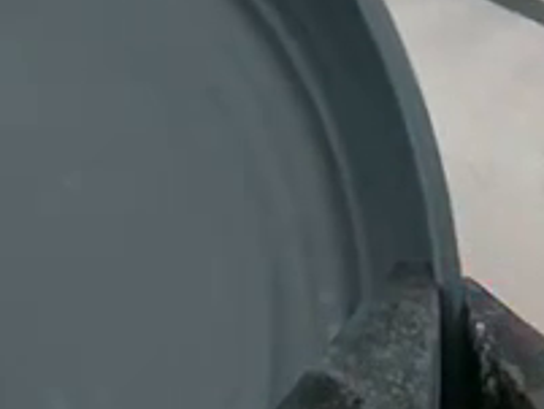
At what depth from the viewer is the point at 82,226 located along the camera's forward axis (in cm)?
15.0

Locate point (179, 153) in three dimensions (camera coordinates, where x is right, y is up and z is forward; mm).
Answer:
(-15, 9, 145)

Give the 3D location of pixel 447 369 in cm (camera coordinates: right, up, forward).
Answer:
(1.8, -1.7, 8.9)

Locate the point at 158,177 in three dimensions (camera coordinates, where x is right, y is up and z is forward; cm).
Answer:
(-1.8, 0.5, 14.6)

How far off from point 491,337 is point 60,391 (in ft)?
0.29

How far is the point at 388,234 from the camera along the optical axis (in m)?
0.13

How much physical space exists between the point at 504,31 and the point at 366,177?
1.74 m

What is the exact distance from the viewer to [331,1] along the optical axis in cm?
12.6

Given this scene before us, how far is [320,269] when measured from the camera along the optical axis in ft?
0.45

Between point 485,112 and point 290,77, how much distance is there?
1.54m

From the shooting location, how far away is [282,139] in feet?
0.46

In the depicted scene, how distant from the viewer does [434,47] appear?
1.79 meters

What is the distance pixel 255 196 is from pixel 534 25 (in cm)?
174.2

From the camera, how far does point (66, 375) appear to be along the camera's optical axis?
0.15 meters

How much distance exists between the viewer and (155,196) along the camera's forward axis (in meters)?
0.15

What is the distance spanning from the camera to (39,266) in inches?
5.99

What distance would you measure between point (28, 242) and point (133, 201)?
0.066 ft

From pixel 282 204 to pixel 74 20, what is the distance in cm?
4.8
